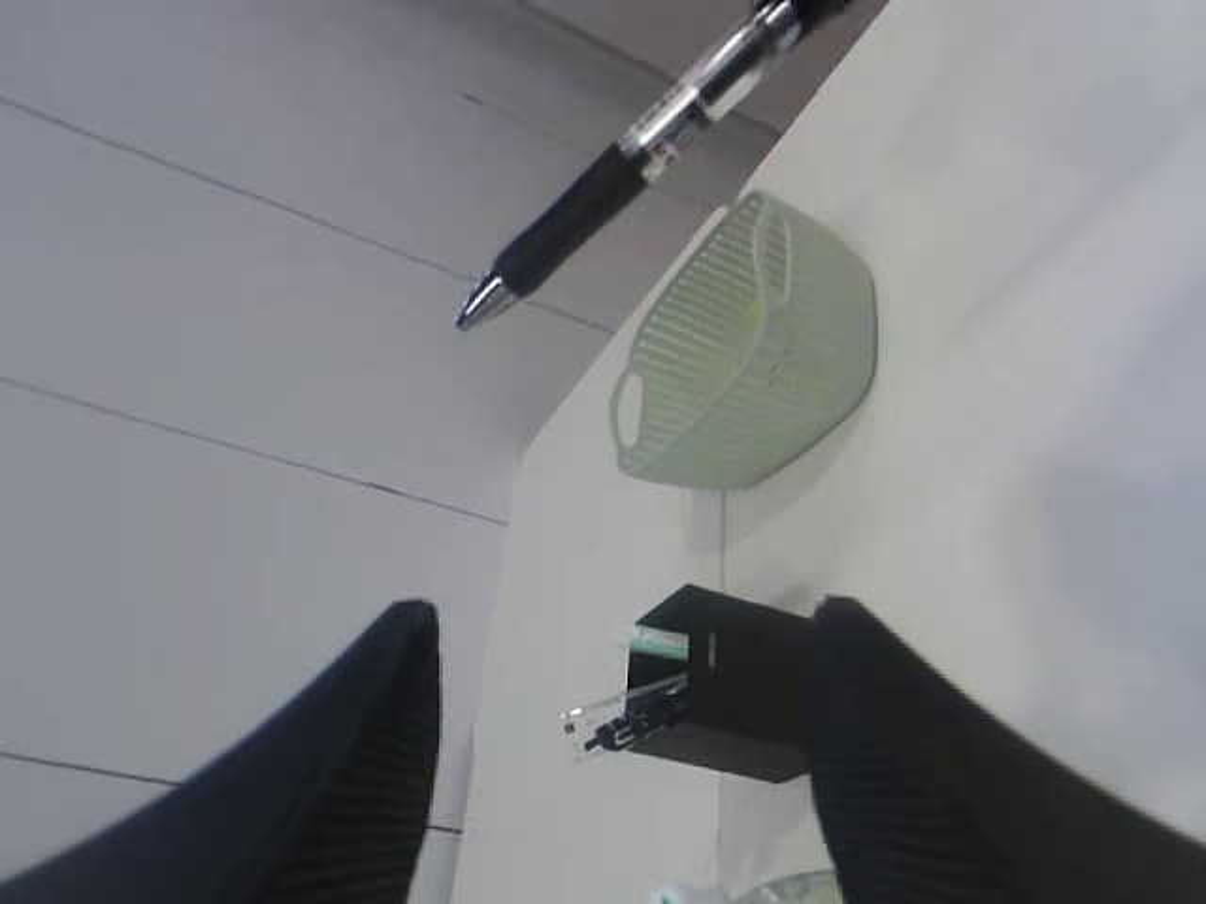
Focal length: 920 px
Quick check: is the basket near [750, 358] too wide for fingers that open to 10 inches? Reply YES or NO.
Answer:
NO
If the robot picked up the pen holder near [739, 726], which way would it have to carry it in the image to reach the basket near [750, 358], down or up?
Answer:
up
